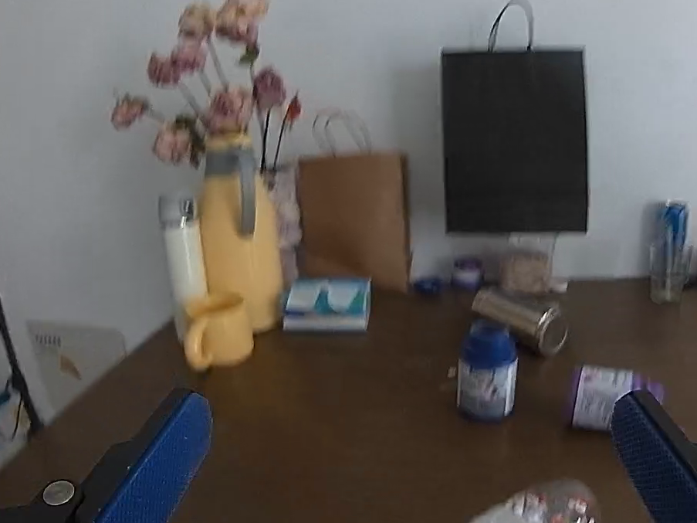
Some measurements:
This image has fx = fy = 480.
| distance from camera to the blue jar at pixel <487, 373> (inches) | 18.4 |
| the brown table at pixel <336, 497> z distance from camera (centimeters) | 37.9 |
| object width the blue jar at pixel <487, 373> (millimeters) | 61 |
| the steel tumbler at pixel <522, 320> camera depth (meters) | 0.637 |
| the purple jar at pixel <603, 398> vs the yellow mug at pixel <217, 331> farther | yellow mug |
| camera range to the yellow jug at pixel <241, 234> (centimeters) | 67.0 |
